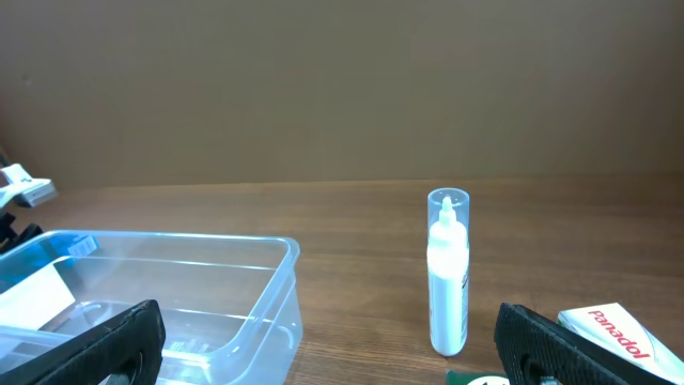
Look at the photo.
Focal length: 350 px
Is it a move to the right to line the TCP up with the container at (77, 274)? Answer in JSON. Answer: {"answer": false}
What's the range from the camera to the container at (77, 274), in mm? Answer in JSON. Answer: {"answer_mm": 399}
